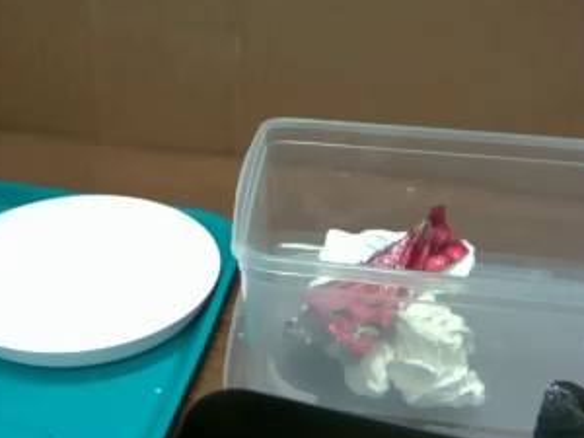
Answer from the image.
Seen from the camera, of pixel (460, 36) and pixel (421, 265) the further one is pixel (460, 36).
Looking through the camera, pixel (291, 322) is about 31.3 cm away.
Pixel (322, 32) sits 57.1 cm from the camera.
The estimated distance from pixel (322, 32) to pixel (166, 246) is 25.2 cm.
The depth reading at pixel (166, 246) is 45.7 cm.
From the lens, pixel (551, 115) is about 57.9 cm away.
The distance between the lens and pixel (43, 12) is 60.0 cm.
